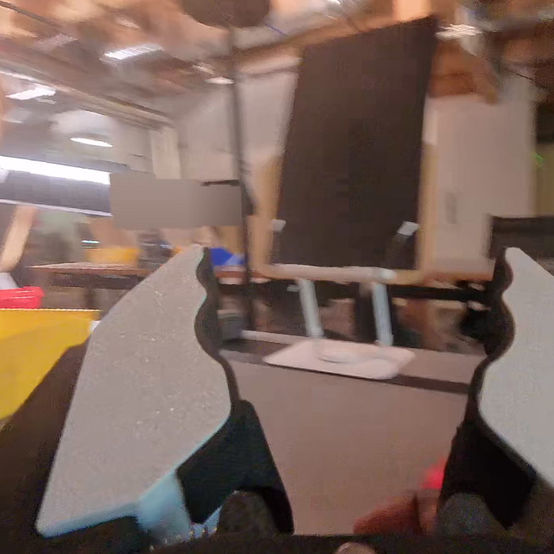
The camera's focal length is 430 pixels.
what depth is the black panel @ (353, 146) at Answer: Around 72.7 cm.
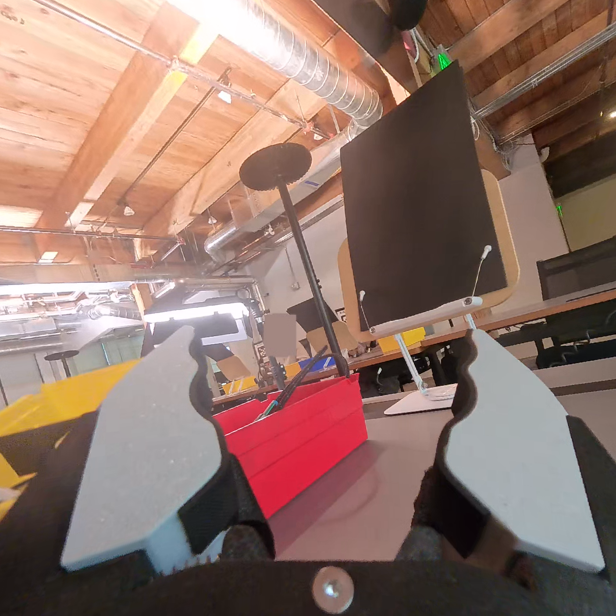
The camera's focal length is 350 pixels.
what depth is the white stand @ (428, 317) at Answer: Around 60.1 cm.
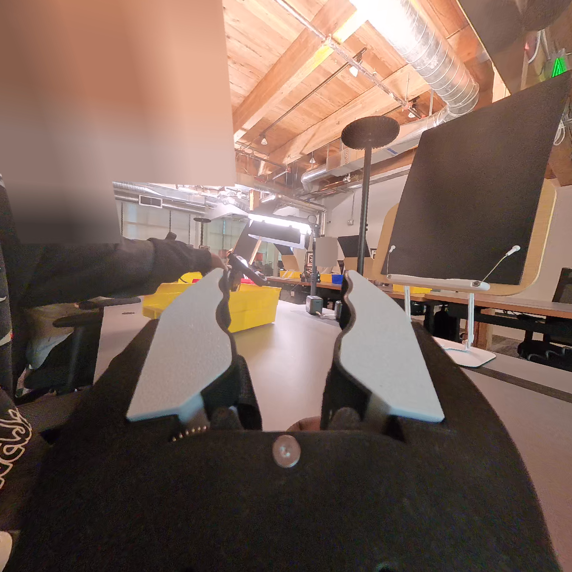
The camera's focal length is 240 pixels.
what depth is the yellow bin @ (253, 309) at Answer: Around 61.2 cm.
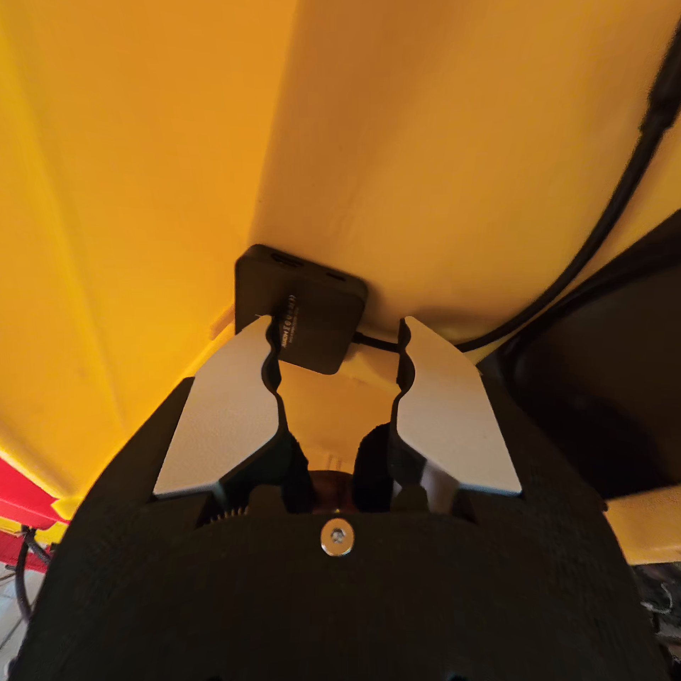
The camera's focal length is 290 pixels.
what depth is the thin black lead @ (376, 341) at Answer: Around 15.1 cm.
